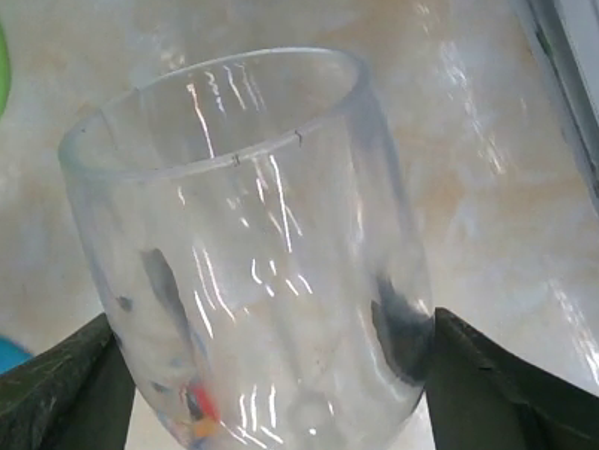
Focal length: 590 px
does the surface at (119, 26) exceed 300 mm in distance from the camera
no
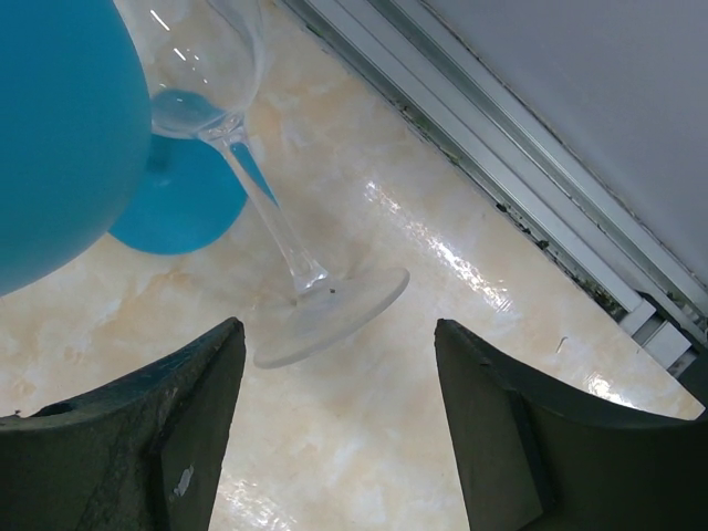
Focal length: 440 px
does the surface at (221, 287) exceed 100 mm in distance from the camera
yes
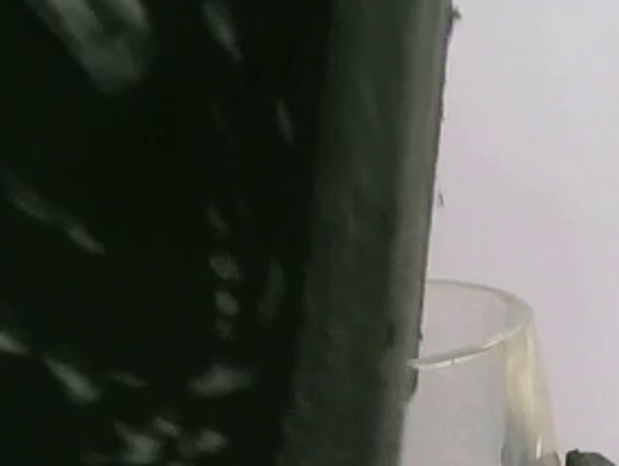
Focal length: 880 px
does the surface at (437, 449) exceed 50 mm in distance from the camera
yes
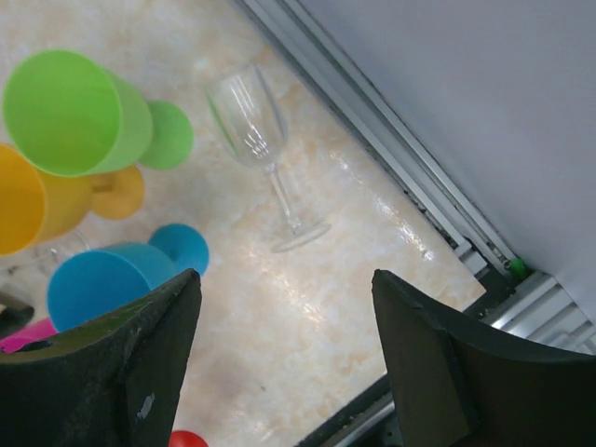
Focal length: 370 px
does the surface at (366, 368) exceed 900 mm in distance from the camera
no
